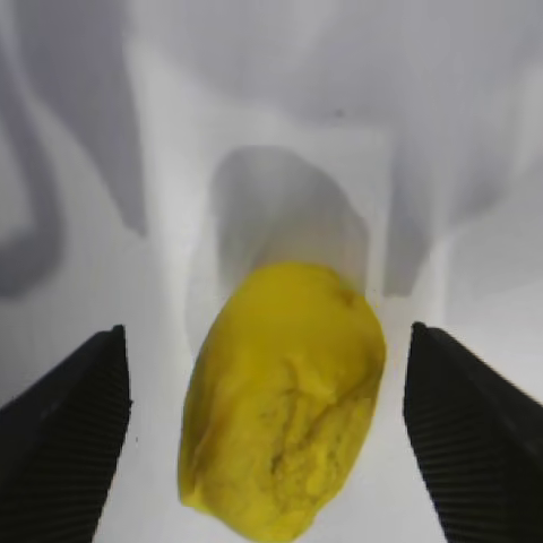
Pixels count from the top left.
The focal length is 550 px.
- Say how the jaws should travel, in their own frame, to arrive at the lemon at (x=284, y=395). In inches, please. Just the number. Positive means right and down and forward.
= (0.2, 0.1, -0.3)
